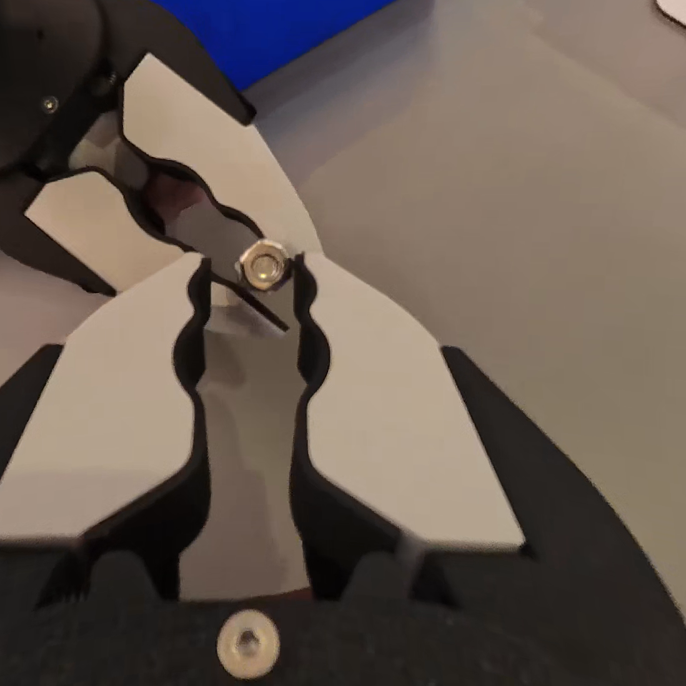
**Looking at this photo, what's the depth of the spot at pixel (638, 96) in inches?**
13

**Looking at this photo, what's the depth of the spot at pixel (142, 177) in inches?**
7

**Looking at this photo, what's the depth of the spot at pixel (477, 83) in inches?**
13

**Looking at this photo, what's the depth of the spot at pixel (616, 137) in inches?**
13

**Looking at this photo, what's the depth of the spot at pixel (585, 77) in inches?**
13

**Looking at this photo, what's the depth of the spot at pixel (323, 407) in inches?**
3

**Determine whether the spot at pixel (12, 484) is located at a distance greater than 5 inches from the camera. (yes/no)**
No

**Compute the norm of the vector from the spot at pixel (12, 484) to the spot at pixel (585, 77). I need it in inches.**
15

